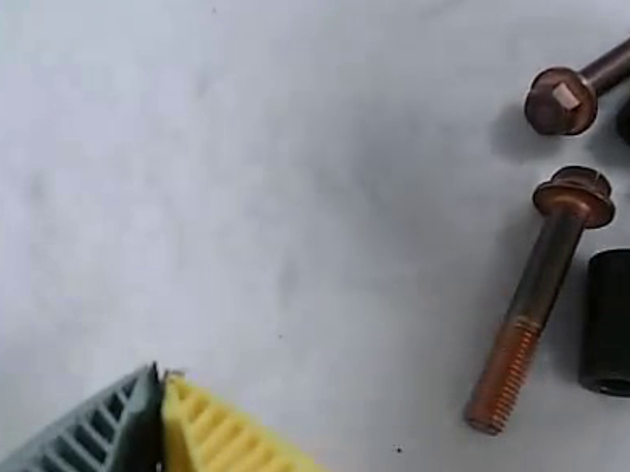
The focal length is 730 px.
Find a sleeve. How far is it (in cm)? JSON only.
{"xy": [624, 319], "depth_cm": 17.9}
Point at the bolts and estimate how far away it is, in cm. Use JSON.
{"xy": [540, 297], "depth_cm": 18.5}
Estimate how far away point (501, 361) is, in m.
0.182
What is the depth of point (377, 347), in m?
0.190
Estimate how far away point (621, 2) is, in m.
0.232
